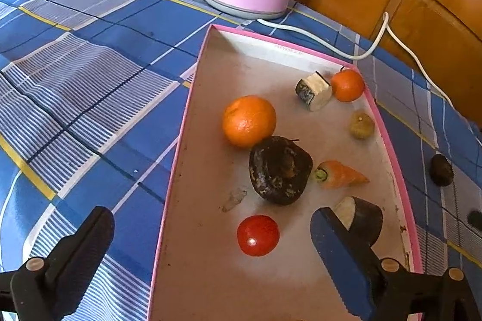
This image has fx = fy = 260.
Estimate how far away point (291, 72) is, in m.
0.287
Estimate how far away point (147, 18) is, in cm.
32.2
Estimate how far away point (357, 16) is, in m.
0.434
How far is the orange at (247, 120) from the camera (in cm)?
18.9
